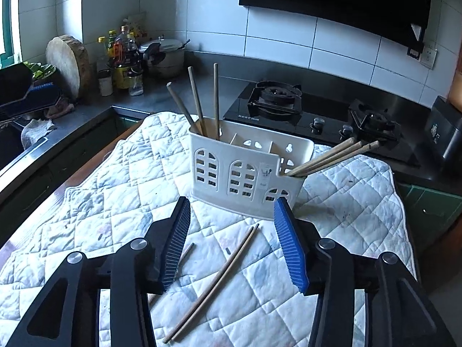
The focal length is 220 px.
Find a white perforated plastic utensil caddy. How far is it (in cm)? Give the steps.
Pixel: (237, 172)
Edge pixels: (191, 157), (302, 183)
Apparent size = sqrt((302 - 191)^2 + (183 - 157)^2) = 114 px
Real size ≈ 18.2 cm
Depth = focal length * real size / apparent size = 220 * 18.2 / 114 = 35.1 cm
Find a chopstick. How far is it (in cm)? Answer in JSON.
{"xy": [203, 299], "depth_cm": 25.2}
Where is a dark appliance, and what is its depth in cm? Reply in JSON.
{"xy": [278, 107], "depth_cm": 80.9}
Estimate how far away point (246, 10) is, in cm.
93.1
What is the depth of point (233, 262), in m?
0.305
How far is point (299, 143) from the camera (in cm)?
35.3
